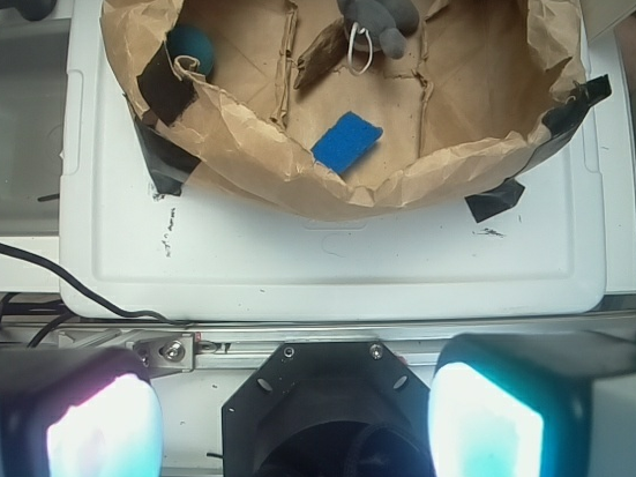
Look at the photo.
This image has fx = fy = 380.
The direct distance between the point at <345, 298> and the paper bag at <276, 149> works out to 6 inches.
As far as I can tell, the paper bag at <276, 149> is 6 inches from the camera.
The distance between the lens and the point at <338, 205> is 6 inches.
